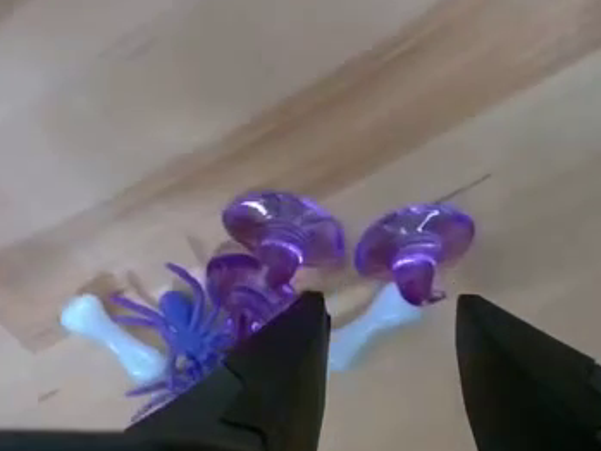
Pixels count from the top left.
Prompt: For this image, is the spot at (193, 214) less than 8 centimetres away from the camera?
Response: Nope

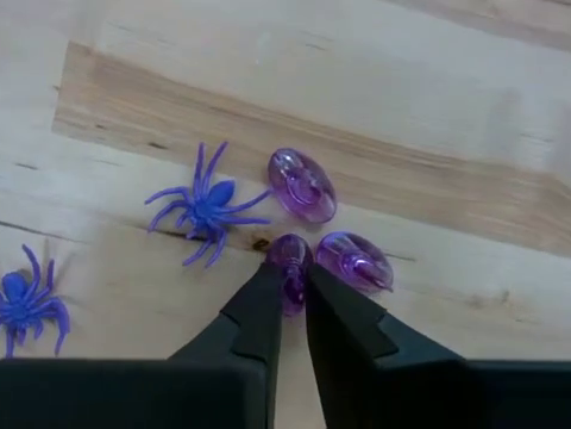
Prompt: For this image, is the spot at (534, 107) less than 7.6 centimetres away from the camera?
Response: Nope

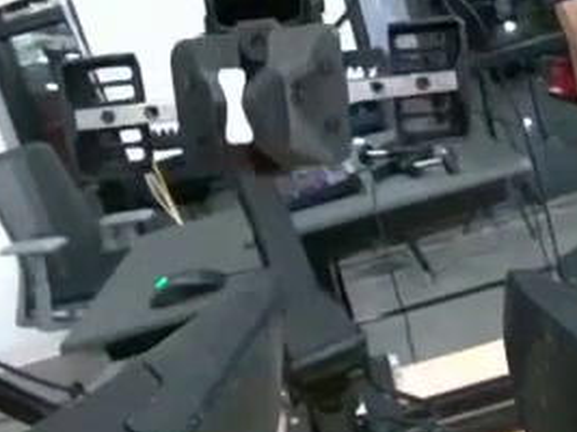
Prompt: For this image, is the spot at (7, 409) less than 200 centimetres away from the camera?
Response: Yep

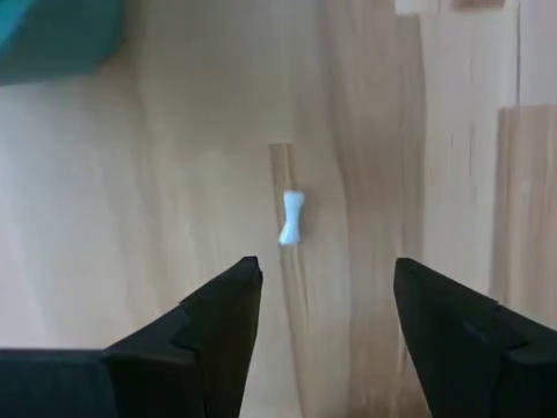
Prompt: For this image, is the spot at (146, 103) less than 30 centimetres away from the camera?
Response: Yep

